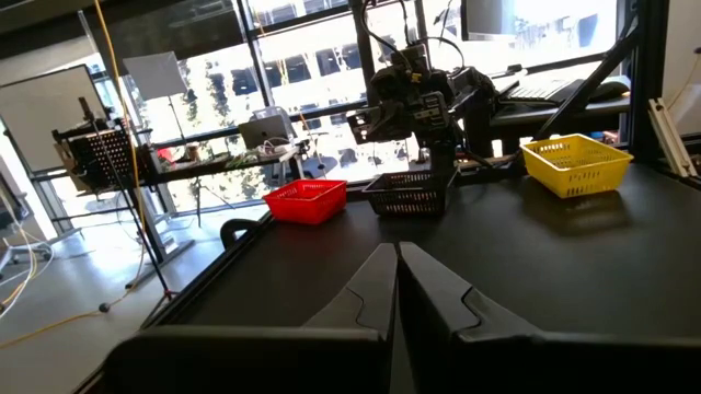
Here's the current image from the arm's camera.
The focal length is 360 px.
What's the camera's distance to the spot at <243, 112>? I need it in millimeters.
about 3167 millimeters
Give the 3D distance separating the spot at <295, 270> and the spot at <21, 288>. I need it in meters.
about 3.92 meters
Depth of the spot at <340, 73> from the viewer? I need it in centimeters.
about 285 centimeters
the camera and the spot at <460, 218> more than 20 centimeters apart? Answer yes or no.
yes
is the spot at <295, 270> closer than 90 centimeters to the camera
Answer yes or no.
yes
